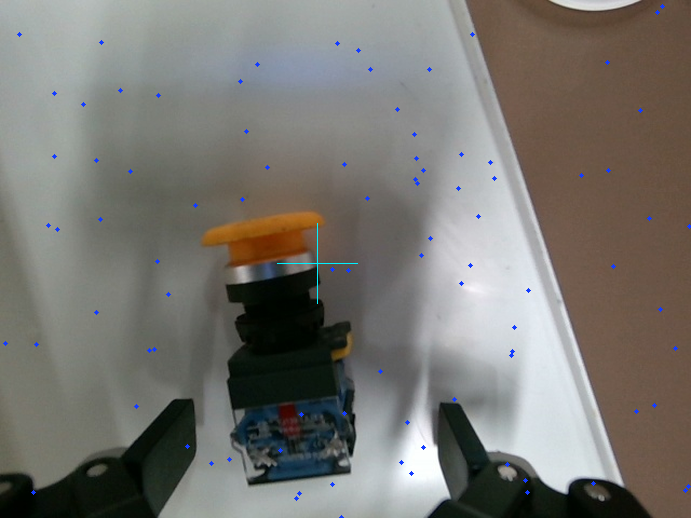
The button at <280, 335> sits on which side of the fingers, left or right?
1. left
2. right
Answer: 1.
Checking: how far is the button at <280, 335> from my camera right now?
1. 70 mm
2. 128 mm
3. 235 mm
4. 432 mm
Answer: 2.
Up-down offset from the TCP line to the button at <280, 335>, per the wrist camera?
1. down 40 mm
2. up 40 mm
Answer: 2.
